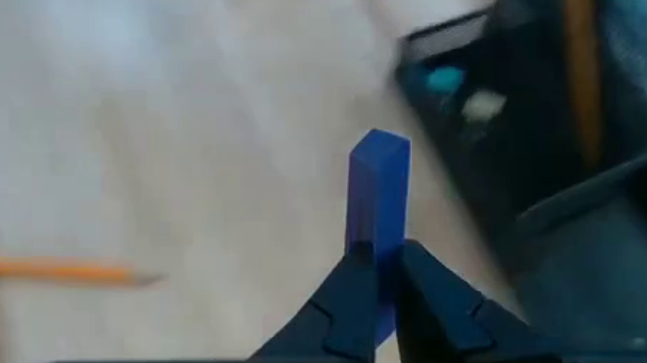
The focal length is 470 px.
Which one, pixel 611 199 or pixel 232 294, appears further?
pixel 611 199

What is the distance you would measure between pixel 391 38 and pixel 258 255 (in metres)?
0.146

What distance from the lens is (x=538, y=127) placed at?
242mm

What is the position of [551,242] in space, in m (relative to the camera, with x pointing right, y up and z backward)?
(0.115, -0.031, -0.231)

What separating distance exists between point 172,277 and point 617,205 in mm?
228

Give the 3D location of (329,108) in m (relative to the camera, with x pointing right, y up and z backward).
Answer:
(0.003, 0.039, -0.254)

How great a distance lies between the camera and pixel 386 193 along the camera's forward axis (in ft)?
0.309

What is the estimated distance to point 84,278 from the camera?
0.215 meters

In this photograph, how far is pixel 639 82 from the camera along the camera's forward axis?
203 mm

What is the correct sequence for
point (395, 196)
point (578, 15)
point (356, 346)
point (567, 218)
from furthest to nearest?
1. point (567, 218)
2. point (578, 15)
3. point (395, 196)
4. point (356, 346)

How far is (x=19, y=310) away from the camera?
21.0cm

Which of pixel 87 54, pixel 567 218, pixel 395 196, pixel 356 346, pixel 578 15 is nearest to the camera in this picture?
pixel 356 346

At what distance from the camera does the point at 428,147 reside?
0.818 feet

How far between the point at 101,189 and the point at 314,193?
0.339ft

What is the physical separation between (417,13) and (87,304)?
0.234 meters

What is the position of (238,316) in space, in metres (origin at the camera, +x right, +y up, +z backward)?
(-0.038, -0.061, -0.214)

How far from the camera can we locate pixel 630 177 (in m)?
0.233

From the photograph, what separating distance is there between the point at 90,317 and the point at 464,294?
0.617ft

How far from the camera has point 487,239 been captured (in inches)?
9.18

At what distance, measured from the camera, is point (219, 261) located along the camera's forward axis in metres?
0.222

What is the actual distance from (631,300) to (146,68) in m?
0.276

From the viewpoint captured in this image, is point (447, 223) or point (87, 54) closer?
point (447, 223)

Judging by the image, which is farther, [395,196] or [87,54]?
[87,54]
